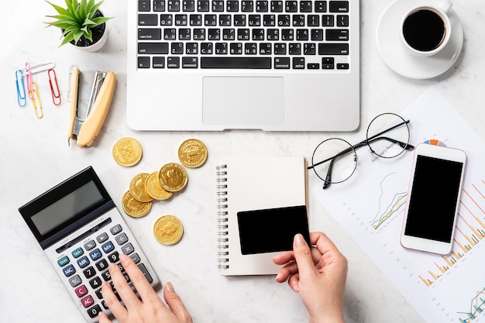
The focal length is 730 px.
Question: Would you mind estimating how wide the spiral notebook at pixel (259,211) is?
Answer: The real-world width of the spiral notebook at pixel (259,211) is close to 0.123 metres.

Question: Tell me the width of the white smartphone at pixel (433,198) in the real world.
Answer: Width-wise, the white smartphone at pixel (433,198) comes in at 0.067 metres.

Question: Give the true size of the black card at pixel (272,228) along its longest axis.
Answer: Physically, the black card at pixel (272,228) is about 0.088 metres in length.

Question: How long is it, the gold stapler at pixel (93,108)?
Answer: Measured along its longest side, the gold stapler at pixel (93,108) is about 0.101 metres.

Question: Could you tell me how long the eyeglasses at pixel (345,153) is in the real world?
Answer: The longest side of the eyeglasses at pixel (345,153) is approximately 0.143 metres.

